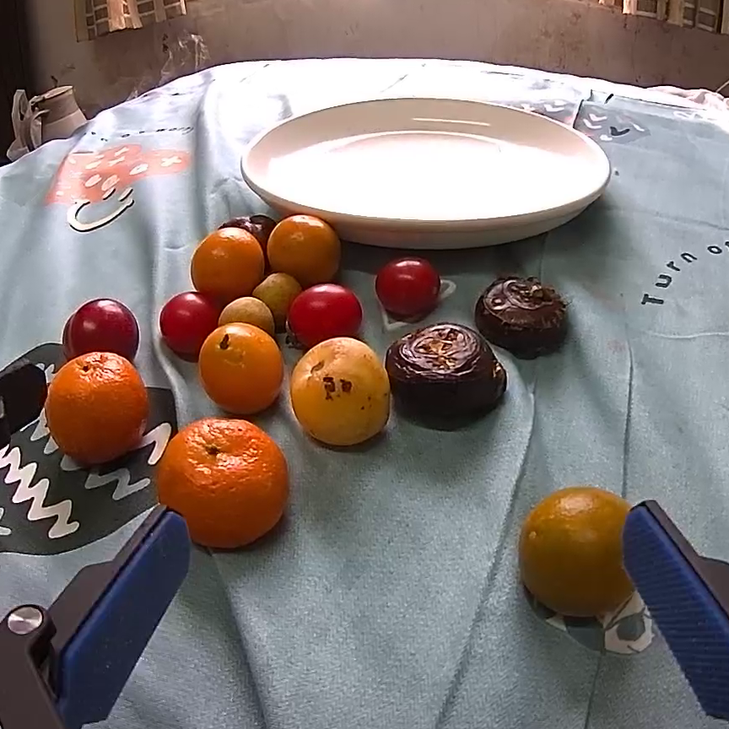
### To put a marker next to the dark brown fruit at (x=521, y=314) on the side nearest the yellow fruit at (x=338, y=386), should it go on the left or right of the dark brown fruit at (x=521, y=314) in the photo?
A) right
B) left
B)

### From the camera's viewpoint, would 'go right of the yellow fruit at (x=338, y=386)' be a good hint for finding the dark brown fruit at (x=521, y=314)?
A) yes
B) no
A)

